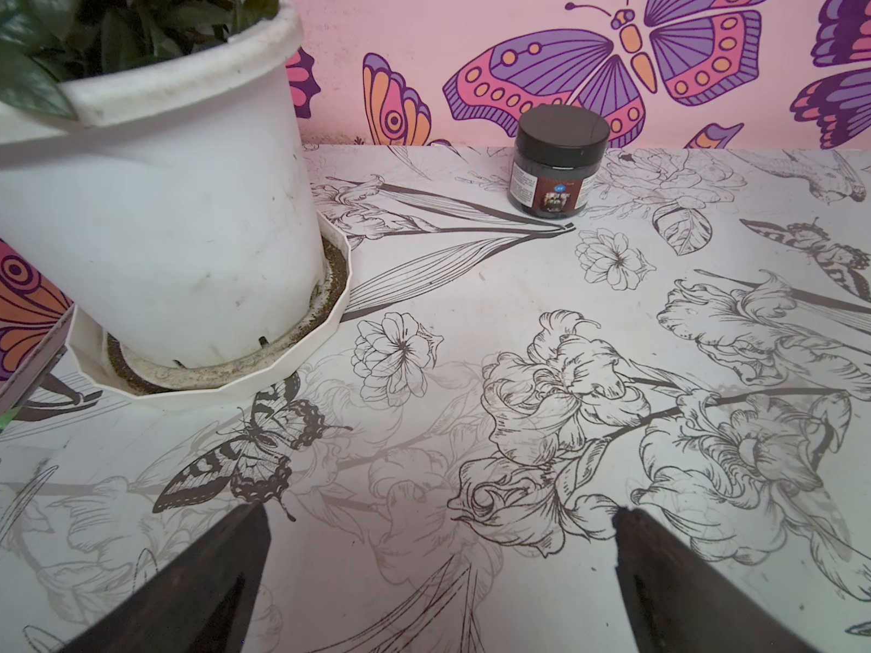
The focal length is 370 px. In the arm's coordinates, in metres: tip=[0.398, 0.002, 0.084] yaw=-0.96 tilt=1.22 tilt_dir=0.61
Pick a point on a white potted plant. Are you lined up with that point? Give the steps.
White potted plant: pixel (161, 226)
Going straight down, the gripper lands at: (443, 587)
Offset right in the picture: about -0.113 m
Offset up in the picture: about 0.099 m
Picture right, in the arm's axes = (cos(yaw), sin(yaw)) = (cos(-0.96), sin(-0.96)) = (0.574, -0.819)
Picture up, in the arm's axes = (-sin(yaw), cos(yaw)) = (0.819, 0.574)
Move = offset right * picture right + offset up * picture up = -0.113 * (0.574, -0.819) + 0.099 * (0.819, 0.574) = (0.016, 0.149) m
Goal = tip + move = (0.398, 0.002) + (0.016, 0.149) = (0.414, 0.151) m
Length of the move = sqrt(0.016^2 + 0.149^2) = 0.150 m
Lined up (within 0.02 m)? 0.150 >= 0.02, so no
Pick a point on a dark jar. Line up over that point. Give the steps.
Dark jar: pixel (557, 163)
Going straight down, the gripper lands at: (443, 587)
Offset right in the picture: about 0.086 m
Offset up in the picture: about 0.238 m
Picture right, in the arm's axes = (cos(yaw), sin(yaw)) = (cos(-0.96), sin(-0.96)) = (0.574, -0.819)
Picture up, in the arm's axes = (-sin(yaw), cos(yaw)) = (0.819, 0.574)
Move = offset right * picture right + offset up * picture up = 0.086 * (0.574, -0.819) + 0.238 * (0.819, 0.574) = (0.244, 0.066) m
Goal = tip + move = (0.398, 0.002) + (0.244, 0.066) = (0.642, 0.068) m
Length of the move = sqrt(0.244^2 + 0.066^2) = 0.253 m
Lined up already (within 0.02 m)? 0.253 >= 0.02, so no
